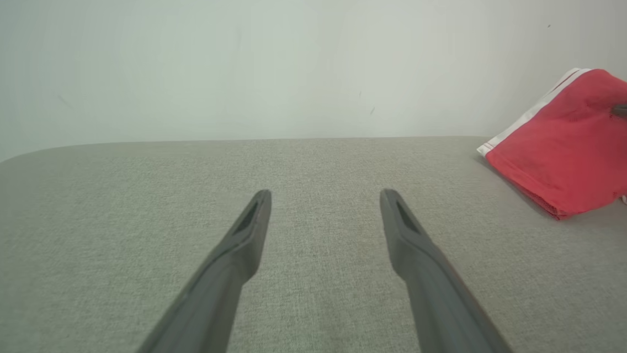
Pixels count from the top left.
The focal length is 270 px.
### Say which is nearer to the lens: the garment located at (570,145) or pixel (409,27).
Comparing how far the garment located at (570,145) and pixel (409,27) are from the camera, the nearer is the garment located at (570,145).

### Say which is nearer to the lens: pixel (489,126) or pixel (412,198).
Comparing how far pixel (489,126) and pixel (412,198) are from the camera, the nearer is pixel (412,198).

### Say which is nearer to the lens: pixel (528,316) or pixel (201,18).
Comparing how far pixel (528,316) and pixel (201,18) are from the camera, the nearer is pixel (528,316).

